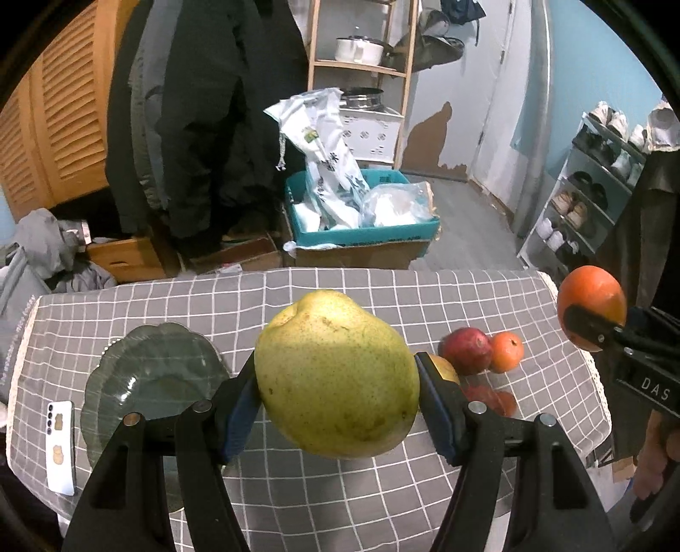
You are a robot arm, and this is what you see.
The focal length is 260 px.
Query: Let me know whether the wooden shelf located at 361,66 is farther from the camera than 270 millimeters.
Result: yep
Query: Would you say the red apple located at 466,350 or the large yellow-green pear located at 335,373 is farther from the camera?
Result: red apple
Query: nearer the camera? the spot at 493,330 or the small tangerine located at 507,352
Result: small tangerine located at 507,352
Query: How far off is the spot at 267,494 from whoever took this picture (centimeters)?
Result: 19
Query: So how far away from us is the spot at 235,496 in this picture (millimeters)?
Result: 198
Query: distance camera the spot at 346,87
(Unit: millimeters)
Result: 812
